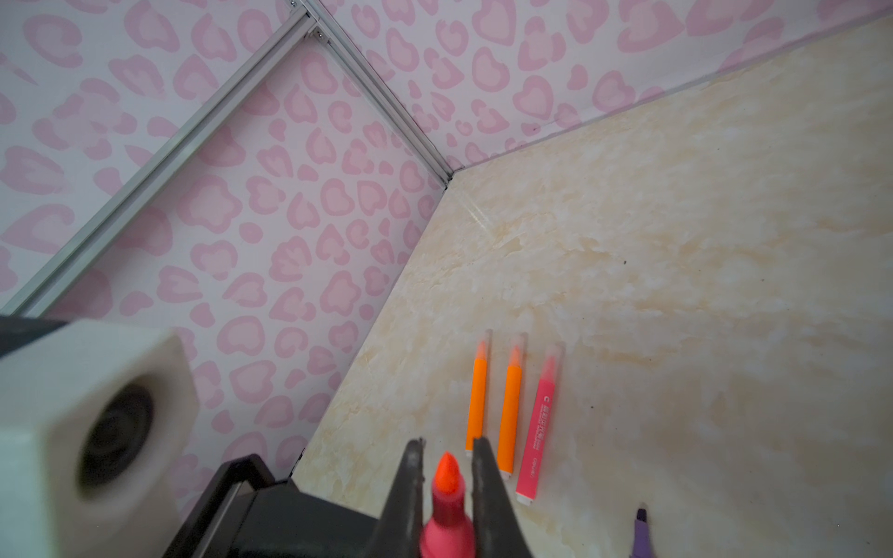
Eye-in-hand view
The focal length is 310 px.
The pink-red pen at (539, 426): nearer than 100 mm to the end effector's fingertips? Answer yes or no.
No.
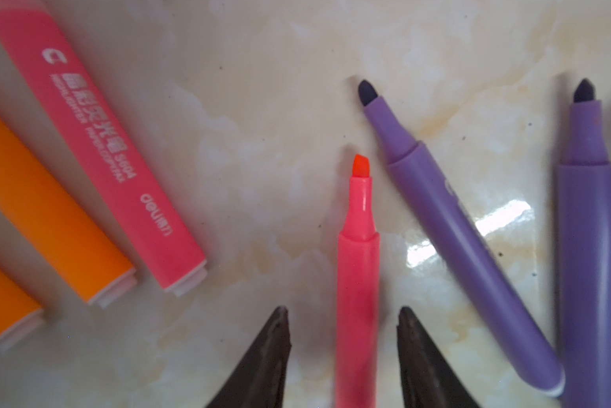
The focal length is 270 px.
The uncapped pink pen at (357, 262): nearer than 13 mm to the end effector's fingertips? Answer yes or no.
No.
